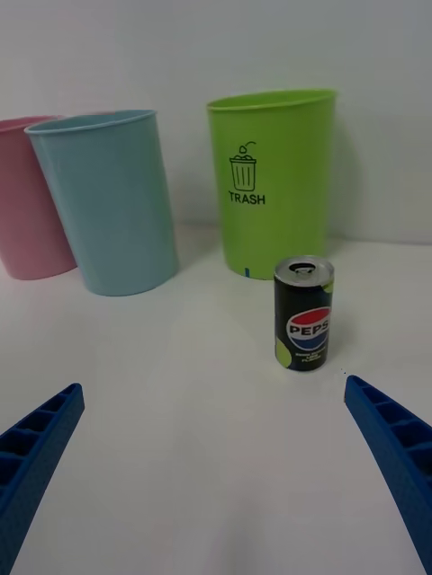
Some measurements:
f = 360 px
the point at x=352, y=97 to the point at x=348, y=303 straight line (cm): 27.7
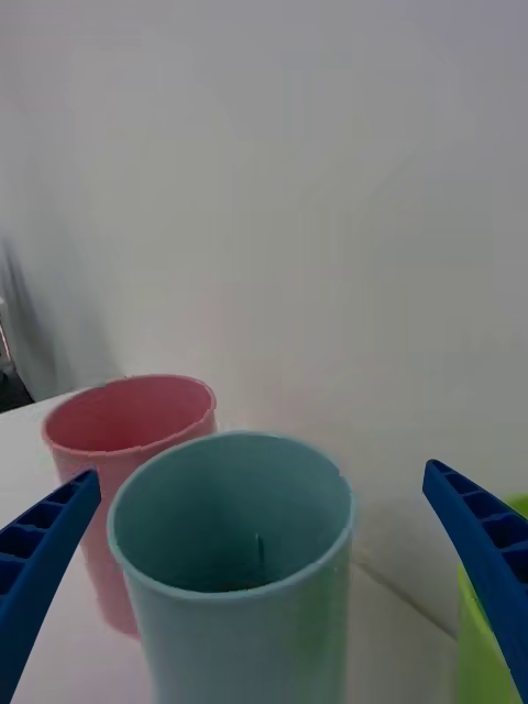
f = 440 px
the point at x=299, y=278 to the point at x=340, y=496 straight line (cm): 23.8
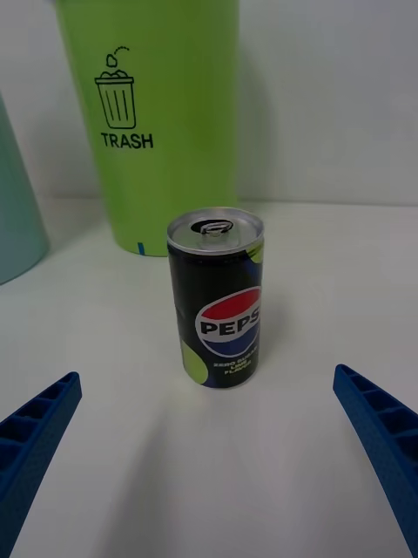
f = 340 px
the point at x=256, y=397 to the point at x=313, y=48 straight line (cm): 35.9
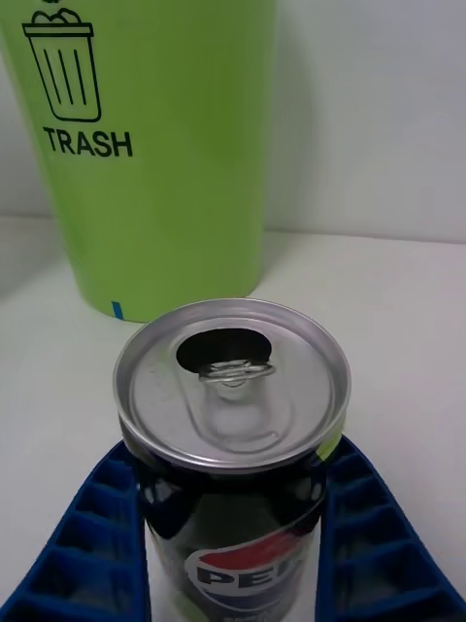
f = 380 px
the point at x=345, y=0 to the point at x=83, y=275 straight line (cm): 26.1
